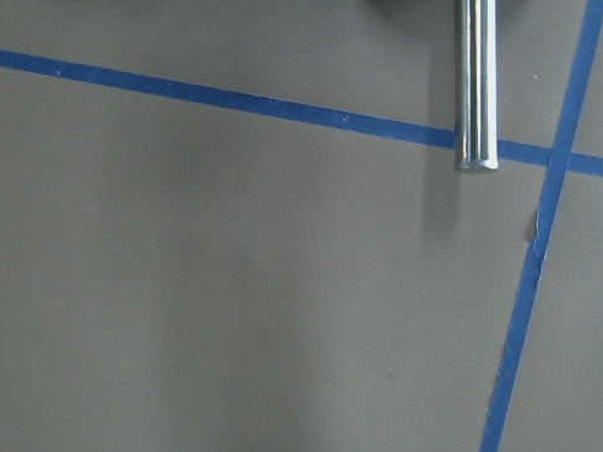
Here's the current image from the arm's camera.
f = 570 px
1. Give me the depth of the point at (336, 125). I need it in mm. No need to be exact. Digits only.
319
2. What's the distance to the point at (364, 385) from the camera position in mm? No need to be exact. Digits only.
329
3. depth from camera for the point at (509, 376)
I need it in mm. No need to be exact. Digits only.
324
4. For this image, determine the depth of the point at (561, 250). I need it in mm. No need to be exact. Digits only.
317
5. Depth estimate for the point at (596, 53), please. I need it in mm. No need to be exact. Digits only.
308
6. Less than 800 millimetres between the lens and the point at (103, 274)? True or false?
True.
